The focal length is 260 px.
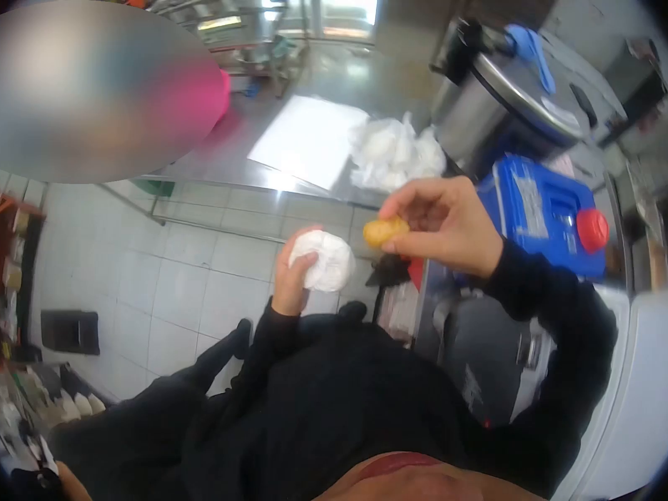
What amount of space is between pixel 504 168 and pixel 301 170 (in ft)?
1.597

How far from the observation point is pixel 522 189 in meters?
0.344

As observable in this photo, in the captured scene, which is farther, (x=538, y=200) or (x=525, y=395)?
(x=538, y=200)

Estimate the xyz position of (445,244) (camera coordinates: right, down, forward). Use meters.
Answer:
(0.085, -0.005, 0.183)

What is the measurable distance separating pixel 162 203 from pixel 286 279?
5.273ft

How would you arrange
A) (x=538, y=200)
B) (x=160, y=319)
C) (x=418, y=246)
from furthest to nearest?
(x=160, y=319) → (x=538, y=200) → (x=418, y=246)

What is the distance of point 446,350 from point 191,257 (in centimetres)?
147.6

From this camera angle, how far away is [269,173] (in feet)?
2.161

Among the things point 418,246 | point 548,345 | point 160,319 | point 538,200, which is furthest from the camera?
point 160,319

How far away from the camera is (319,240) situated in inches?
13.03

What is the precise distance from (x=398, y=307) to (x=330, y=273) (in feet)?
3.249

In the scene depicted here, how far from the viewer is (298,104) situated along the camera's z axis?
0.700m

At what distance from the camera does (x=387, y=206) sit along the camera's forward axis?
205 millimetres

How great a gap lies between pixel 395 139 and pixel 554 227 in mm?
416

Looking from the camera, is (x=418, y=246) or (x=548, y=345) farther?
(x=548, y=345)

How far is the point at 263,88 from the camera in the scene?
0.674m

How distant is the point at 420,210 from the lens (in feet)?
0.739

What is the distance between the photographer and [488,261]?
176 millimetres

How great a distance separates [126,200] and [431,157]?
5.806ft

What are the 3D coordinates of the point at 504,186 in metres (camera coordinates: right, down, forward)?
(0.299, -0.112, 0.368)

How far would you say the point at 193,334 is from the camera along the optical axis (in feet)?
4.367

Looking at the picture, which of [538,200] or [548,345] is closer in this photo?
[548,345]

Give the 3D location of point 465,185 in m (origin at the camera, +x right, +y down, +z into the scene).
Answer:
(0.103, -0.051, 0.178)
